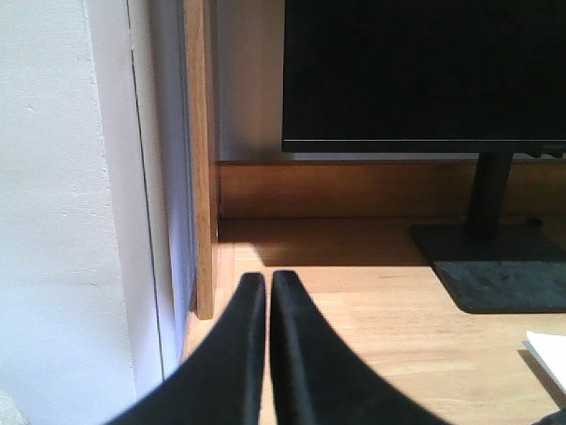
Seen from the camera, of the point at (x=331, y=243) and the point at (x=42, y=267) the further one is the point at (x=331, y=243).
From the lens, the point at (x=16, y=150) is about 33.5 centimetres away.
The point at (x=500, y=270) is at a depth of 53.5 centimetres.
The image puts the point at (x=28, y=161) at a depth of 34.0 centimetres.
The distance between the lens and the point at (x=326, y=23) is 39.9 centimetres.
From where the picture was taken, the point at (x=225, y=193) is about 62.9 centimetres away.
